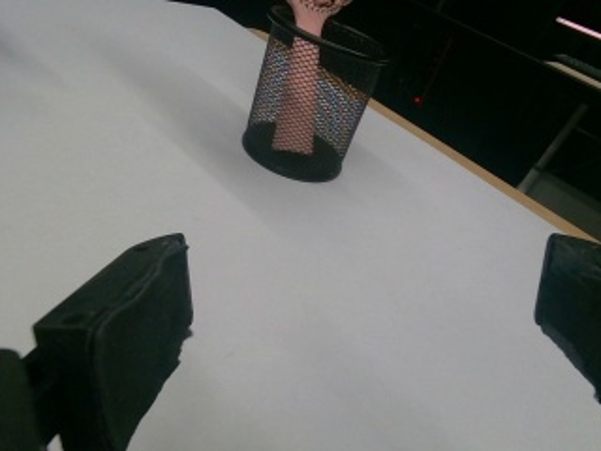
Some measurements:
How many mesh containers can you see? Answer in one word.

One

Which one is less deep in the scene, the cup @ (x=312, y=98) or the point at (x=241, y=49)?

The cup @ (x=312, y=98)

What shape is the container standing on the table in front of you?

It is roughly cylindrical, with a round open top.

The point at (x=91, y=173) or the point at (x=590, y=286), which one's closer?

The point at (x=590, y=286)

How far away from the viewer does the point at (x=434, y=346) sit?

~0.211 meters

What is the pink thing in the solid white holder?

The holder is black mesh, not solid white.

